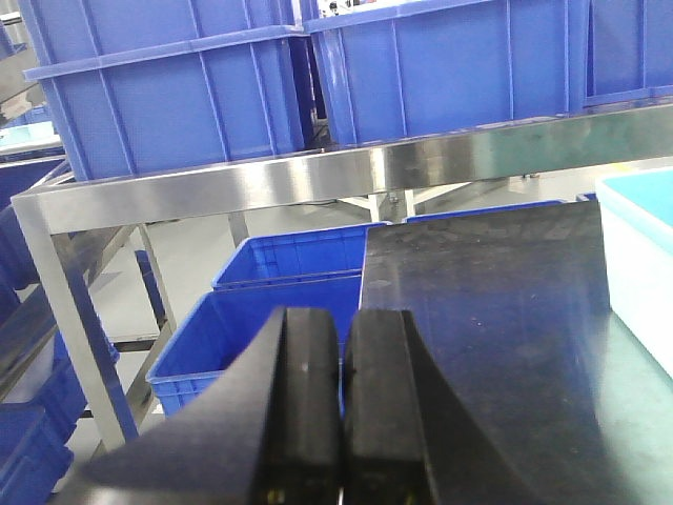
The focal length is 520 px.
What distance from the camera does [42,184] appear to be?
0.738m

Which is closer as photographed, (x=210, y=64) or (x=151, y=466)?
(x=151, y=466)

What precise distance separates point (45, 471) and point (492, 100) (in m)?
1.123

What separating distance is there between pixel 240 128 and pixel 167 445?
64.3 centimetres

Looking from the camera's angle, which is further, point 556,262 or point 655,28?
point 655,28

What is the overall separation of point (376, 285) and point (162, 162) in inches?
14.40

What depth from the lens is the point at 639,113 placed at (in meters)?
0.579

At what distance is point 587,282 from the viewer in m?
0.452

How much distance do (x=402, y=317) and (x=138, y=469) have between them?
0.063 metres

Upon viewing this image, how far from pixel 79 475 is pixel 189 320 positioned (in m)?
1.005

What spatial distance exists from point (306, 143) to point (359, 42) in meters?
0.155

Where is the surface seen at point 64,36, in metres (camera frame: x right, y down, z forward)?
(-0.327, -0.244, 0.659)

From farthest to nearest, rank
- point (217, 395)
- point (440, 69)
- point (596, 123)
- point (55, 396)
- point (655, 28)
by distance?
point (55, 396), point (655, 28), point (440, 69), point (596, 123), point (217, 395)

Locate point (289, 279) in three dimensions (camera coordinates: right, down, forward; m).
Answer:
(-0.079, 0.112, 1.173)

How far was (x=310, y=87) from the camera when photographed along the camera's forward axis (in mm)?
811

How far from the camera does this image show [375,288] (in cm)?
50.6

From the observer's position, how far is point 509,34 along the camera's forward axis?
2.057 ft

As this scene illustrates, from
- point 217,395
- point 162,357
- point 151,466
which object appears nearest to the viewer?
point 151,466

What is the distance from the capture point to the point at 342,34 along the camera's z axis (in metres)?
0.644

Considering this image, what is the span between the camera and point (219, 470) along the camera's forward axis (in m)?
0.061

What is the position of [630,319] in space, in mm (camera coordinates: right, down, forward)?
(216, 63, 370)

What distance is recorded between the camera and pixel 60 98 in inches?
26.59
